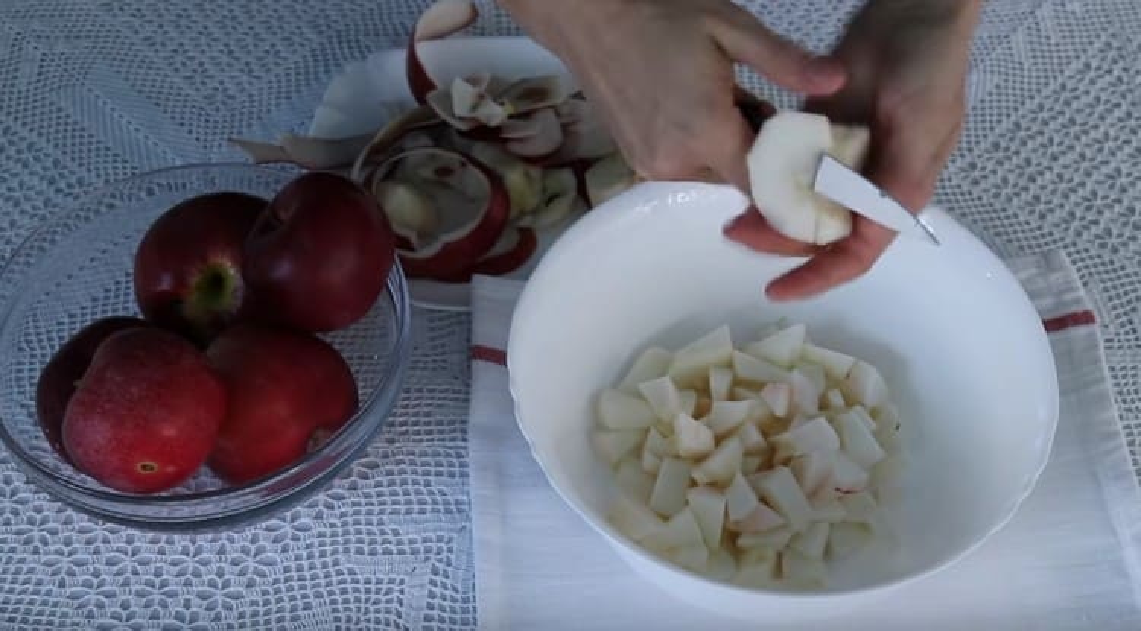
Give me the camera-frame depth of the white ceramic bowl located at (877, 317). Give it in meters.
0.929
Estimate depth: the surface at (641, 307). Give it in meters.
0.933
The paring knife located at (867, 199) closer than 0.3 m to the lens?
No
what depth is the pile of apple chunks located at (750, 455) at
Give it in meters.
0.861
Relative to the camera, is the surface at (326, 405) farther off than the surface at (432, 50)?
No
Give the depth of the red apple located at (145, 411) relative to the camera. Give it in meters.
0.804
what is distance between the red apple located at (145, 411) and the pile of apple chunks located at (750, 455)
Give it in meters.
0.285
